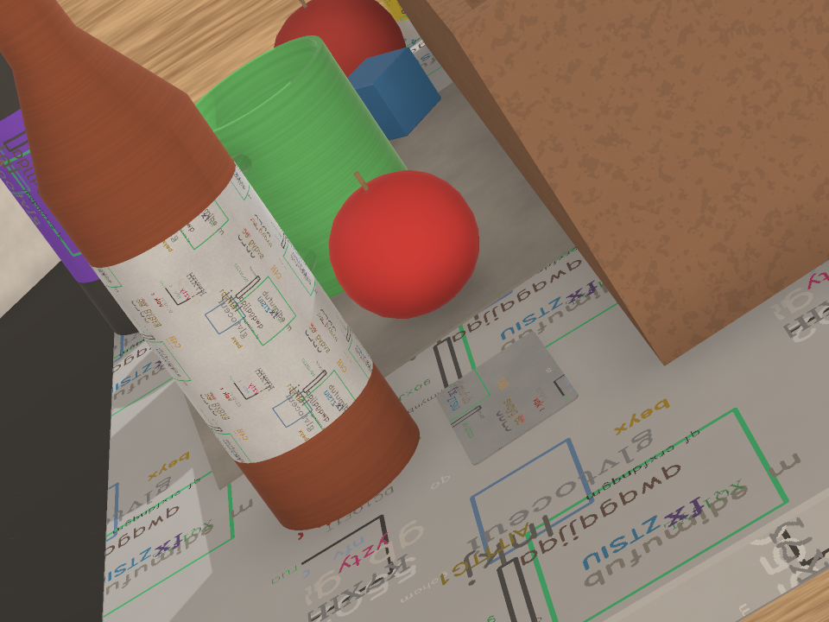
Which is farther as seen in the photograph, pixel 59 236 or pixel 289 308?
pixel 59 236

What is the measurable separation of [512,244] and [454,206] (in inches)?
2.03

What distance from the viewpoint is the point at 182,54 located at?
1.843m

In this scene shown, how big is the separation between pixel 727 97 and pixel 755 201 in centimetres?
4.6

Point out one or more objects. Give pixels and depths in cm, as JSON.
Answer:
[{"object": "cube", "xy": [395, 91], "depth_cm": 140.3}]

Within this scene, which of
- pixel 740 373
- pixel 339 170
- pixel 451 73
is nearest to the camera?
pixel 740 373

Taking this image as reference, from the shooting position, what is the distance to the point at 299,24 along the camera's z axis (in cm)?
145.3

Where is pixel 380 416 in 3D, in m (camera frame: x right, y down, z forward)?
(-0.015, 0.046, 1.036)

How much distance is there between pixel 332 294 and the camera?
4.123 feet

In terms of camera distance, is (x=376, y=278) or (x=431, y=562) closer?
(x=431, y=562)

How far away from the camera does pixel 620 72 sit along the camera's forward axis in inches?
36.95

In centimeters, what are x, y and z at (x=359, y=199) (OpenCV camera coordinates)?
(-2.6, -5.4, 114.4)

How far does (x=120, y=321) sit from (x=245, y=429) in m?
0.383

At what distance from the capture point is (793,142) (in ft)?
3.150

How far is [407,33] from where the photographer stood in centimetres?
156.7

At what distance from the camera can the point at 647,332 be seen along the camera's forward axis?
97.7 centimetres

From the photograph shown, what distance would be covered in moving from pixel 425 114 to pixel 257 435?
438mm

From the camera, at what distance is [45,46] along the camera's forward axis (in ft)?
3.176
